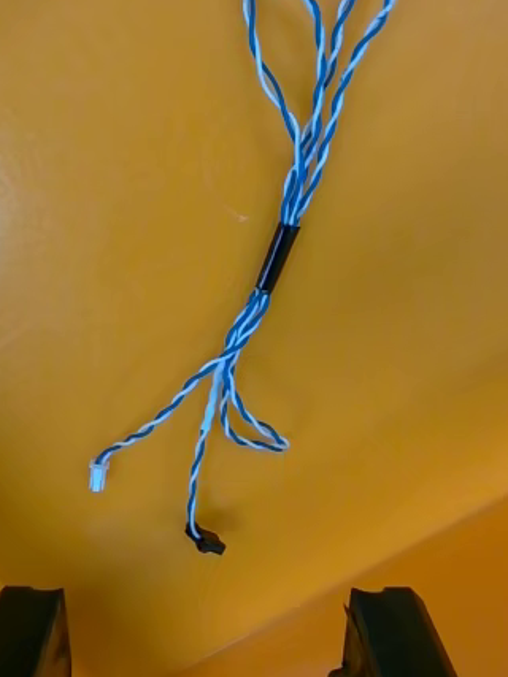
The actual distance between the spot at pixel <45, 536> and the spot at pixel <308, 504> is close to 8.6 cm.
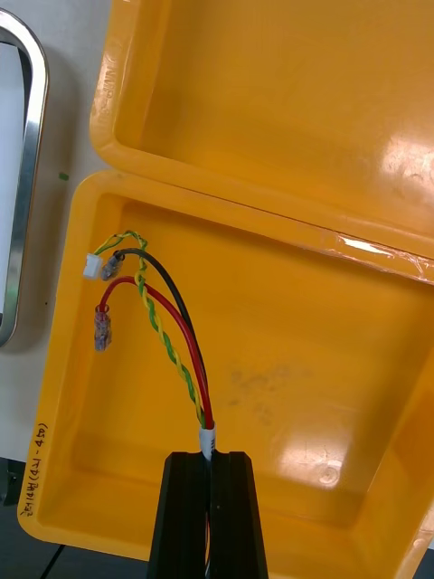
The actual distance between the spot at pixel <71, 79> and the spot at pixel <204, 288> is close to 19.5 cm.
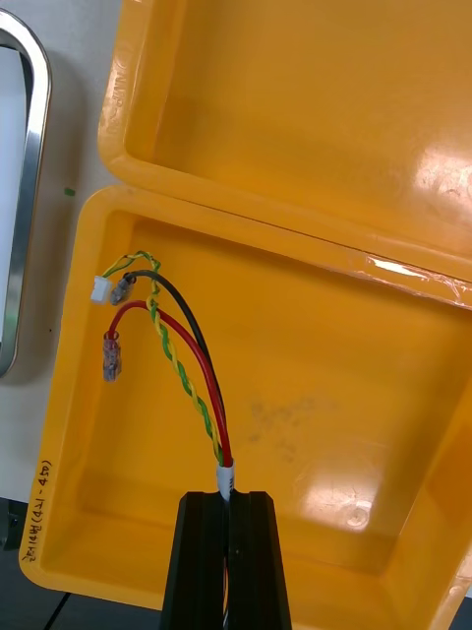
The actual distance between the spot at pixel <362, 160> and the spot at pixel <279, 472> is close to 26.8 cm.
